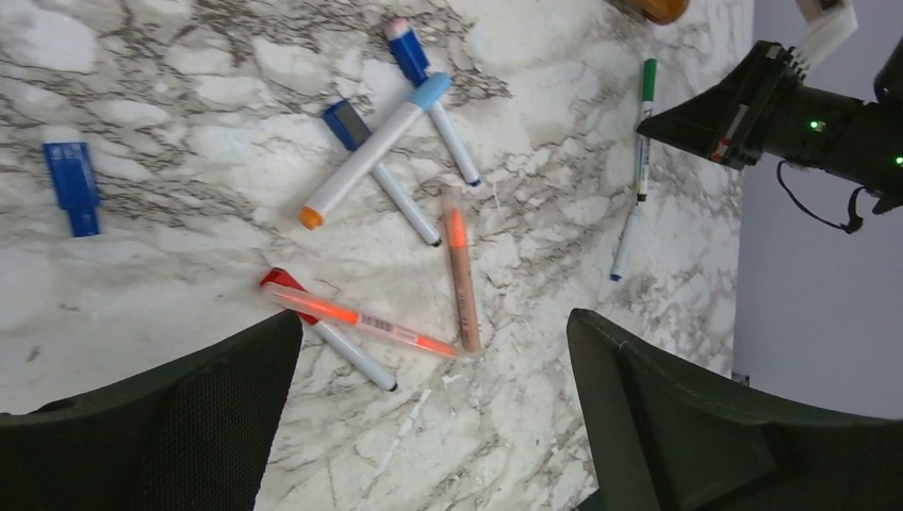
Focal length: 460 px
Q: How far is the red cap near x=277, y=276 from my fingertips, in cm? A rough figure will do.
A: 11 cm
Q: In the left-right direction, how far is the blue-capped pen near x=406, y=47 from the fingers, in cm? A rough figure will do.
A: Left: 2 cm
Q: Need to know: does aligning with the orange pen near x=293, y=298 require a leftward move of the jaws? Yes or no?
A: Yes
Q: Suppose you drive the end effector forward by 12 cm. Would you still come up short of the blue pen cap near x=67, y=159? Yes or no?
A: No
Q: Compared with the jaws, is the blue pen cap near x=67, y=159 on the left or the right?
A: Left
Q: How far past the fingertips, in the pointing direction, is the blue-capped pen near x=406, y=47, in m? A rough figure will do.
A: 0.18 m
